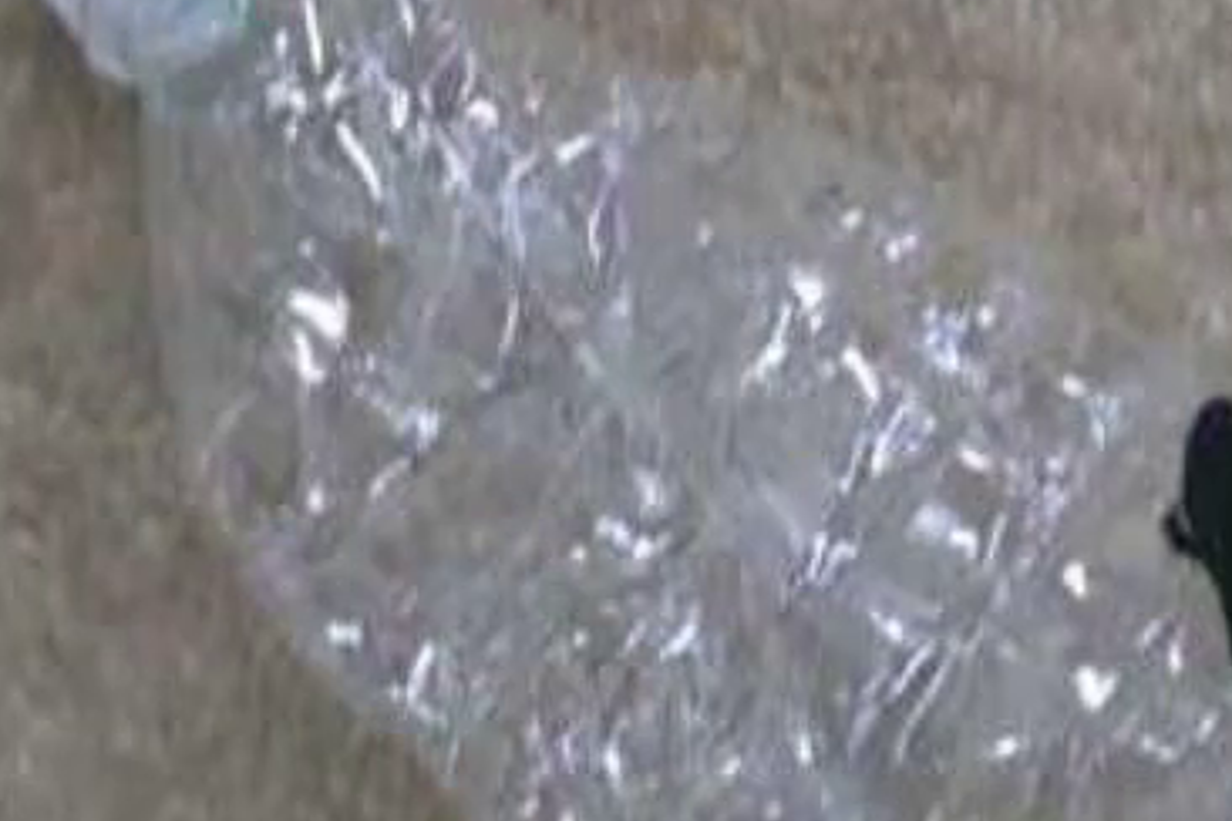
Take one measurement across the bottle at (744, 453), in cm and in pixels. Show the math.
Actual size: about 9.7 cm
Edges: (425, 761), (982, 224)
Size in the image = sqrt((982 - 425)^2 + (761 - 224)^2) = 774 px
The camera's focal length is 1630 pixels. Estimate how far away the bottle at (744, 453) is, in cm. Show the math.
Distance = focal length * actual size / size in the image = 1630 * 9.7 / 774 = 20.4 cm
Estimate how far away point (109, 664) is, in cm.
19.7
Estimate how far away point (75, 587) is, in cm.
20.1
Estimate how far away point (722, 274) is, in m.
0.214
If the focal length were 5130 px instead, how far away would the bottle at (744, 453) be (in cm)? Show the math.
Distance = focal length * actual size / size in the image = 5130 * 9.7 / 774 = 64.3 cm
